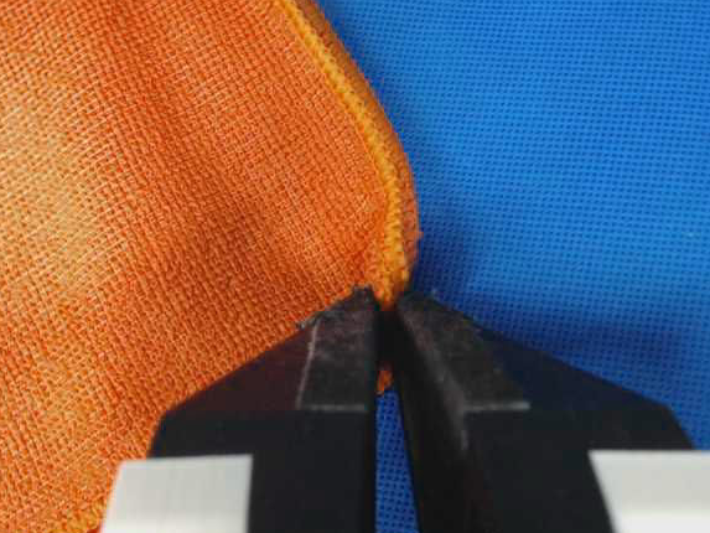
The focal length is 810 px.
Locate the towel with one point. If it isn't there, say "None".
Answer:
(157, 184)
